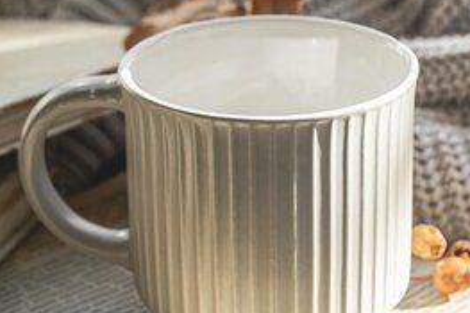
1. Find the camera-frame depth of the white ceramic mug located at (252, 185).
59.0 centimeters
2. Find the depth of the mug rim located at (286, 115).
61.8 centimeters
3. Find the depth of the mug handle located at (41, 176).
64.3 centimeters
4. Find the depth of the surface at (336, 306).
60.9 centimeters
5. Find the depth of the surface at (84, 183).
74.9 centimeters
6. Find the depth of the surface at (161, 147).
59.8 centimeters
